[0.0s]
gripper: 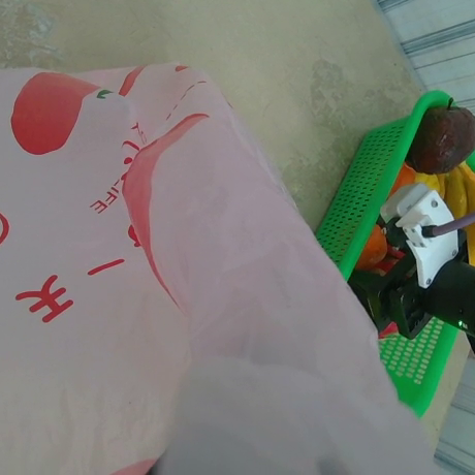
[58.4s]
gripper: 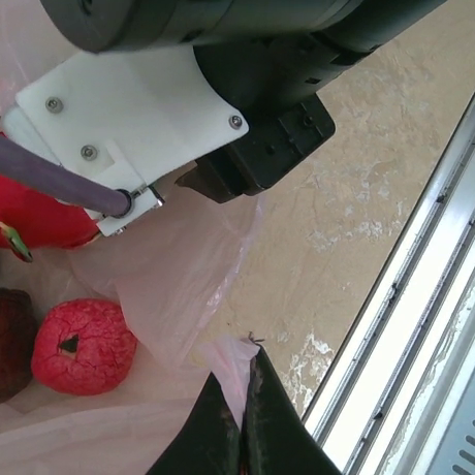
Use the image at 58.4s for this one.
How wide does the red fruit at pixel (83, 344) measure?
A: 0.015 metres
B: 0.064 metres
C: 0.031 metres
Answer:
B: 0.064 metres
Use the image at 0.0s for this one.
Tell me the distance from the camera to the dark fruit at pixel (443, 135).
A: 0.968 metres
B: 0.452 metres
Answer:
B: 0.452 metres
